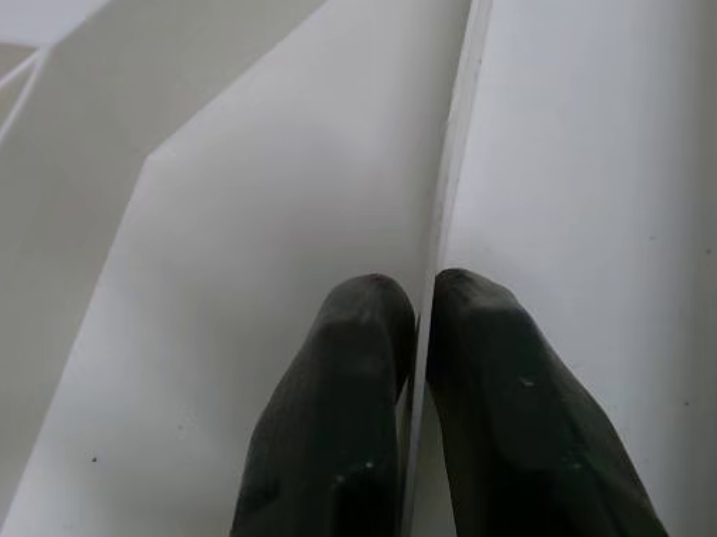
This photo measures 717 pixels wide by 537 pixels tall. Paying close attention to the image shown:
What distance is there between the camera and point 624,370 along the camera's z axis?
102 millimetres

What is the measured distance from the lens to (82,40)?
113mm

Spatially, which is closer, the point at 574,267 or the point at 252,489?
the point at 252,489

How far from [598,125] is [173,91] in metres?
0.10

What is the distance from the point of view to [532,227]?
11.7 cm

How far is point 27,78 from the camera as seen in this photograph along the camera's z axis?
4.27 inches

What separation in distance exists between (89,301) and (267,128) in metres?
0.06

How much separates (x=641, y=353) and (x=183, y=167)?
10.9 cm

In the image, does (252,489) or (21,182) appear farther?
(21,182)

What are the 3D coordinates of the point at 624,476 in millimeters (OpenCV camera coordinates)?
(29, 23, 62)

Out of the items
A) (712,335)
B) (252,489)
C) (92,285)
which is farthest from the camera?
(92,285)

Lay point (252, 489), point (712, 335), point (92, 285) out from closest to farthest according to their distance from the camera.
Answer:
point (252, 489) → point (712, 335) → point (92, 285)

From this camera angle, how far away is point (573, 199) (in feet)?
0.39

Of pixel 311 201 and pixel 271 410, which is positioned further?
pixel 311 201

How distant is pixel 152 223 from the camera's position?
5.30 inches

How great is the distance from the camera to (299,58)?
15.0 centimetres

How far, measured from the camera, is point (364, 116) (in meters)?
0.14

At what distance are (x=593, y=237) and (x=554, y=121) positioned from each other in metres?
0.03

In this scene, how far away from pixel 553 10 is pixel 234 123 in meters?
0.08

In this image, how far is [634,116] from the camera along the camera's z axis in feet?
0.40

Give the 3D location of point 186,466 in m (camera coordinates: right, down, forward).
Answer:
(-0.032, 0.036, 0.106)

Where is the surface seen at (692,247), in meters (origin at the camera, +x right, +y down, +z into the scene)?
(0.060, -0.004, 0.102)

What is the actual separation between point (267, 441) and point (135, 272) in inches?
3.06
